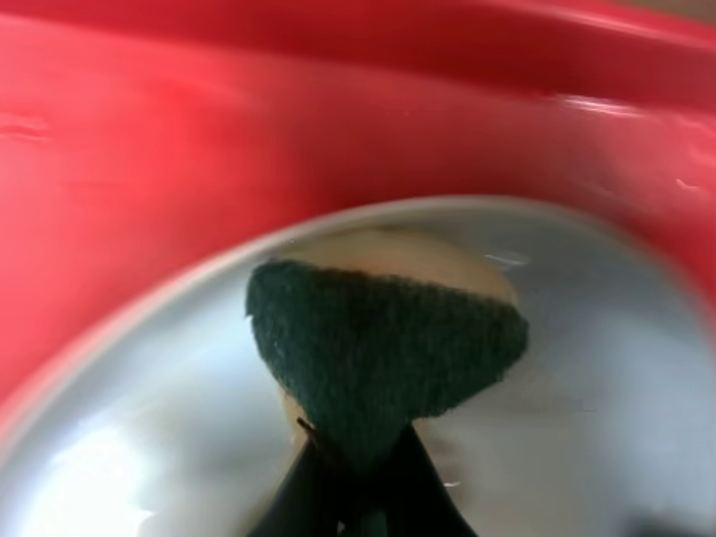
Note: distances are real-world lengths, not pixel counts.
Measured point to point, the spot at (103, 258) and the spot at (172, 461) are 4 cm apart.
The spot at (103, 258) sits 8 cm from the camera.
Of the pair the spot at (566, 111) and the spot at (38, 509), the one farther out is the spot at (566, 111).
Between the spot at (38, 509) and the spot at (254, 342), the distance is 5 cm.
The real-world distance between the spot at (218, 482) and the spot at (566, 111) is approximately 11 cm.
The photo places the spot at (218, 482) at a depth of 10 cm.
Measured from the camera, the spot at (240, 466) is 10 cm away.
